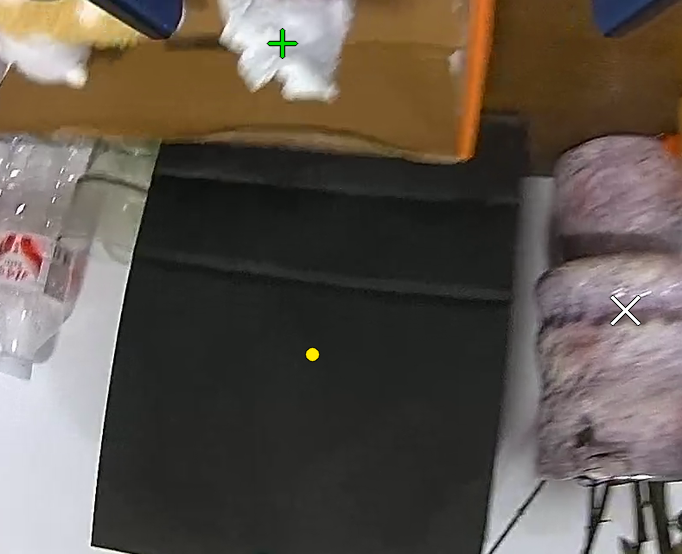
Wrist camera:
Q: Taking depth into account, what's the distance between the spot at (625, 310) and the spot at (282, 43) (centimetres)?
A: 27.6 centimetres
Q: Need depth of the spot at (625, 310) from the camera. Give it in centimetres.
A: 38.2 centimetres
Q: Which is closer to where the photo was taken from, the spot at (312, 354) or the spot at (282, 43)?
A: The spot at (282, 43)
